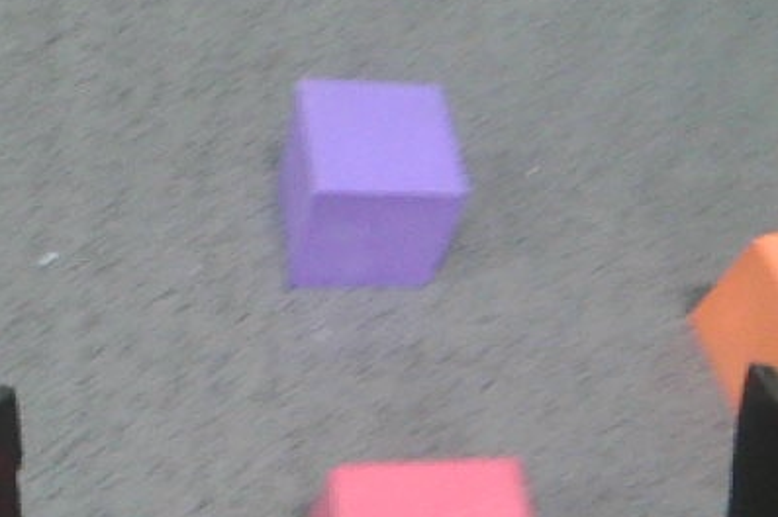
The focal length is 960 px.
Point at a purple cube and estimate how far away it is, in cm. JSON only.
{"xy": [375, 185], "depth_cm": 35.8}
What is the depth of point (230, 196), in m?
0.419
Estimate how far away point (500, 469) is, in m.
0.292
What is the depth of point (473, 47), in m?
0.523
